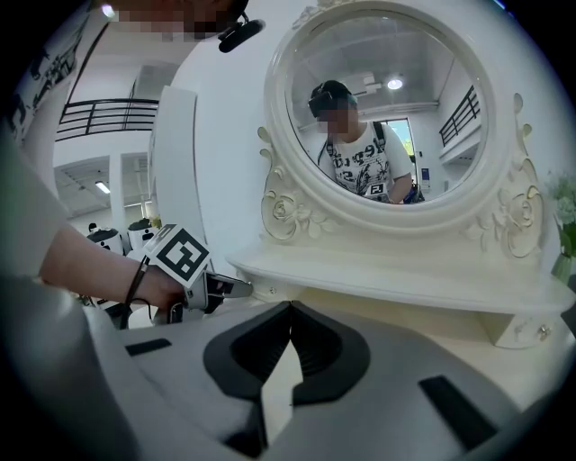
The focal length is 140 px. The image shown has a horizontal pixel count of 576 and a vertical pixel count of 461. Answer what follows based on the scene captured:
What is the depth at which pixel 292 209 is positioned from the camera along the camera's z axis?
0.31 meters

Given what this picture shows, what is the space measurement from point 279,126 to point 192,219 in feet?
2.65

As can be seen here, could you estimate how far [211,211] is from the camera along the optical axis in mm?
707

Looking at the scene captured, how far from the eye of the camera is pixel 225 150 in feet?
1.69

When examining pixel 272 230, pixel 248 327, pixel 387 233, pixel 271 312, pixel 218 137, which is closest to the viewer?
pixel 248 327

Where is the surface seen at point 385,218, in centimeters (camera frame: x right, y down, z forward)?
(16.1, -2.3, 20.0)

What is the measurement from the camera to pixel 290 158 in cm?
27.9

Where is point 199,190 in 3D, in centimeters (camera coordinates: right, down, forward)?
(-58.1, -26.7, 76.6)

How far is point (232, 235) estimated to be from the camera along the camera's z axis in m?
0.61

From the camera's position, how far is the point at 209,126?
1.873 ft

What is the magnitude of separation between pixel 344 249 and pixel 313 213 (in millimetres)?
102

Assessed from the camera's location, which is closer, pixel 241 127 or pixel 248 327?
pixel 248 327

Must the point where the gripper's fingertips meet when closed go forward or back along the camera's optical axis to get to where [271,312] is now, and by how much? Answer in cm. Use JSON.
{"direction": "back", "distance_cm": 2.0}

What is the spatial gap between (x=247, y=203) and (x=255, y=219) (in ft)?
0.22

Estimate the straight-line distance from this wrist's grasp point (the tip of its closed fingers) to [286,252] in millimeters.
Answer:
229

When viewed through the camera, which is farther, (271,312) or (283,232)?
(283,232)

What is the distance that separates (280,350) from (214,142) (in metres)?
0.80

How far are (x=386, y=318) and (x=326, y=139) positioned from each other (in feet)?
1.25

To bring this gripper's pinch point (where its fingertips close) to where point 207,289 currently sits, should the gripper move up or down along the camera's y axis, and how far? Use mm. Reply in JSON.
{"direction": "down", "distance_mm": 36}

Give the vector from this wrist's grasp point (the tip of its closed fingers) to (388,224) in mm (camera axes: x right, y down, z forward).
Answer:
(173, -65, 93)

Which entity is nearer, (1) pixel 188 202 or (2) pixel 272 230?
(2) pixel 272 230

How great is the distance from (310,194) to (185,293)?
0.902 feet

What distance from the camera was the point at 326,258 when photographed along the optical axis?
0.28 meters

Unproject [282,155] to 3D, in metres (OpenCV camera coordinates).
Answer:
(-0.017, -0.177, 0.290)

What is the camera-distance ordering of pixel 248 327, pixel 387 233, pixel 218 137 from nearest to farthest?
pixel 248 327
pixel 387 233
pixel 218 137

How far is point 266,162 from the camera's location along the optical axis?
337 mm

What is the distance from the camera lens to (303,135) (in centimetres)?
28.5
